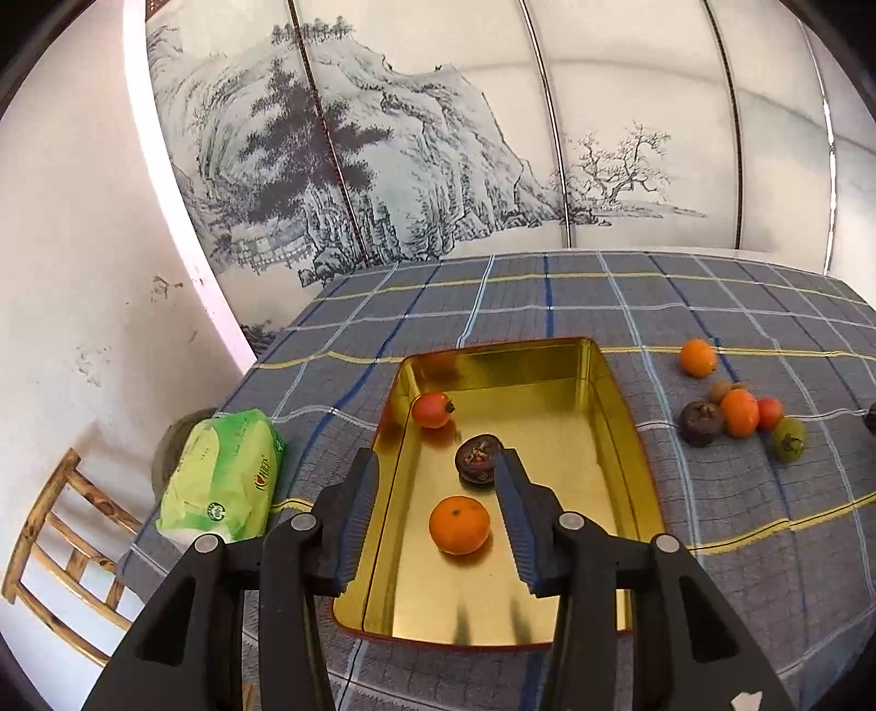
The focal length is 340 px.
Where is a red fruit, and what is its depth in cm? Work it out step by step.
Pixel: (433, 411)
Edge pixels: (410, 411), (453, 411)
Span in pixels = 453 − 410 = 43 px
True span ≈ 3.7 cm
Distance from the camera = focal length × true span / span in pixels = 340 × 3.7 / 43 = 29.3 cm
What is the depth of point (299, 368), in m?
0.43
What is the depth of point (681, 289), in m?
0.40
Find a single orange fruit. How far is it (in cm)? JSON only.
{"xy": [698, 357], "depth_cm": 25.1}
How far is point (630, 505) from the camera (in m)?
0.19
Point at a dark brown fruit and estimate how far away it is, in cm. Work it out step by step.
Pixel: (478, 460)
Edge pixels: (469, 485), (484, 433)
Span in pixels = √((484 − 469)² + (485 − 433)²) = 54 px
True span ≈ 4.0 cm
Distance from the camera = focal length × true span / span in pixels = 340 × 4.0 / 54 = 25.2 cm
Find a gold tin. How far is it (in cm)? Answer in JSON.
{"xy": [615, 396], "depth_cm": 22.2}
